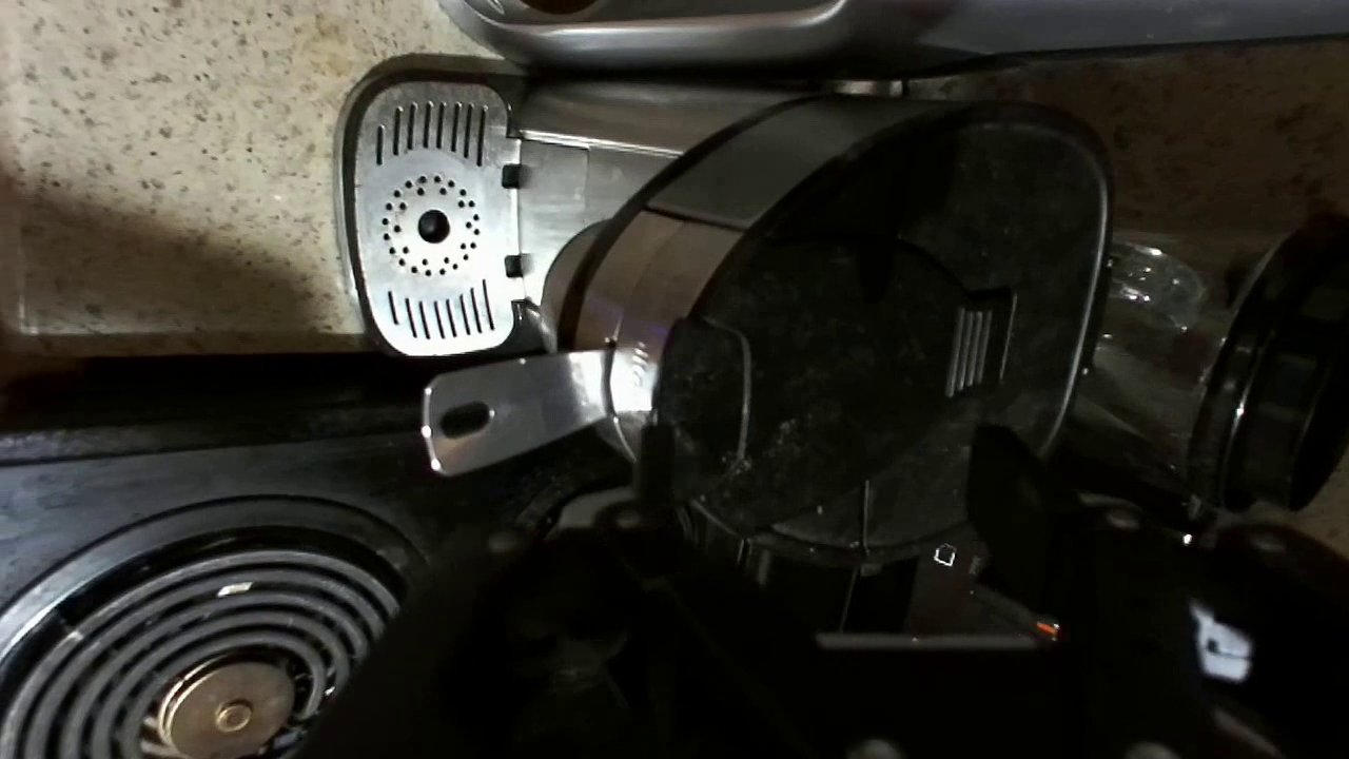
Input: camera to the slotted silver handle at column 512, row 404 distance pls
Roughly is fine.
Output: ~20cm
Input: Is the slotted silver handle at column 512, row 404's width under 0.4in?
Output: nope
